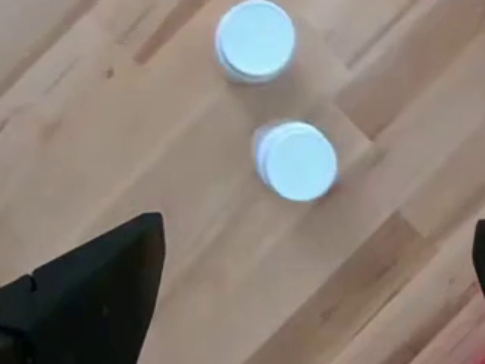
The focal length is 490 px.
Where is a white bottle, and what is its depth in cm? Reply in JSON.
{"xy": [254, 32], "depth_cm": 23.1}
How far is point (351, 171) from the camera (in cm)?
32.1
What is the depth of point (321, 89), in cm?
31.2
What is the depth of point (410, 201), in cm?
33.0
